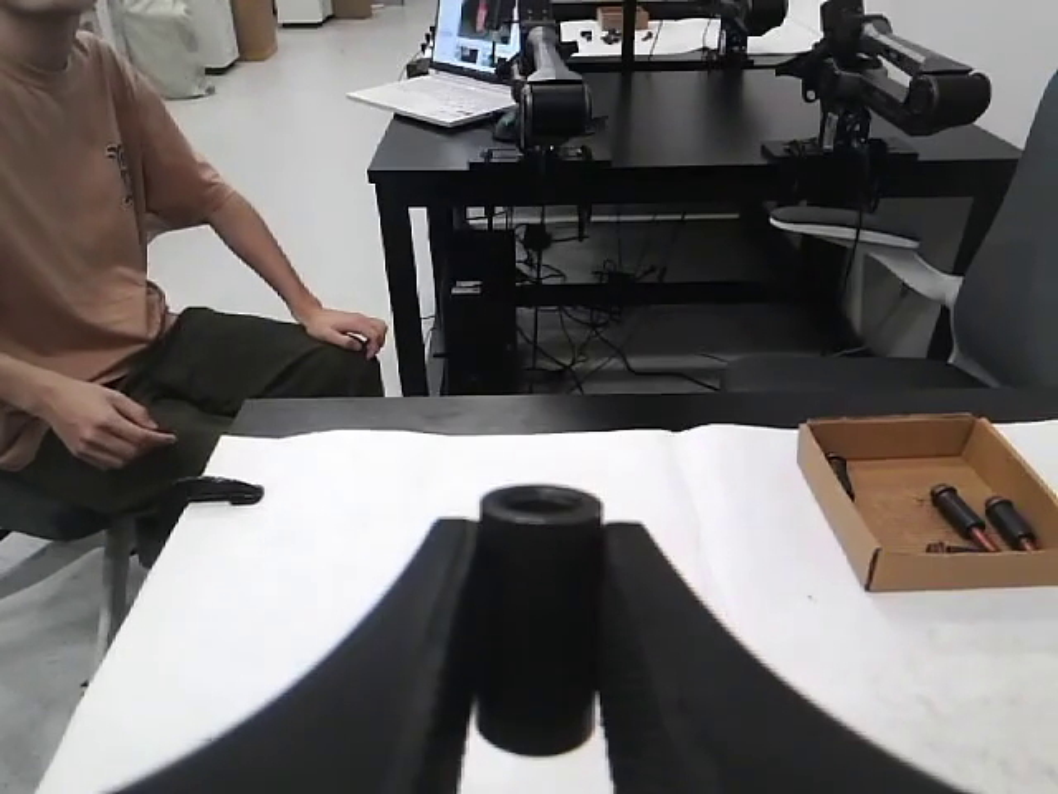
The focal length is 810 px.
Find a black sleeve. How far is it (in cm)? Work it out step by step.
Pixel: (538, 636)
Endpoints: (538, 485), (538, 756)
Span in the image = 756 − 485 = 271 px
Real span ≈ 3.6 cm
Depth = focal length × real span / span in the image = 810 × 3.6 / 271 = 10.8 cm
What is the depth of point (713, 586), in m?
0.586
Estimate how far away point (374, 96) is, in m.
1.793
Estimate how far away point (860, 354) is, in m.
2.069
